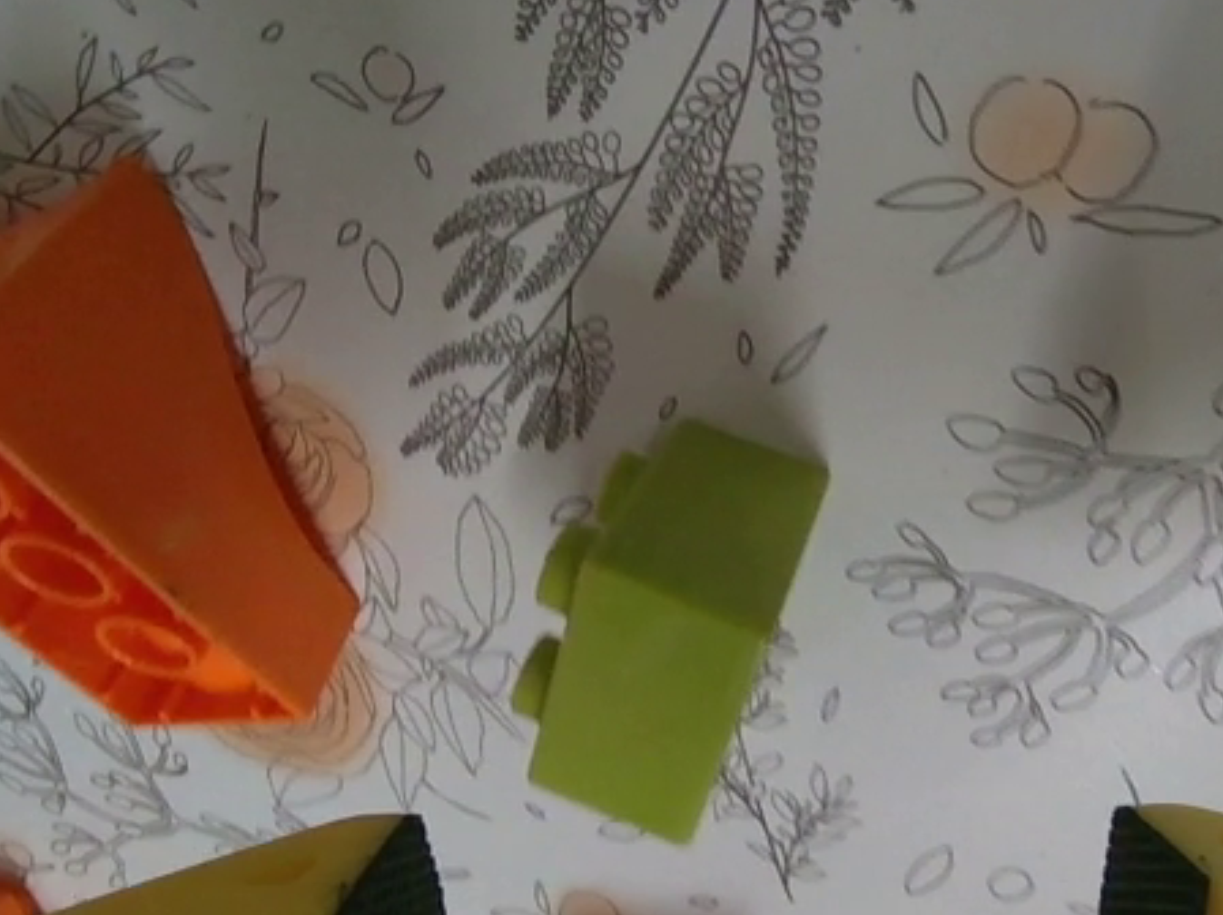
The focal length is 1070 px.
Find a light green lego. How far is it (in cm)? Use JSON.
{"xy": [671, 589], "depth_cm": 10.0}
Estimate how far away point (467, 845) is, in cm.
17.1
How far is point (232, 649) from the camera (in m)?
0.129
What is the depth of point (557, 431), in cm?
13.0
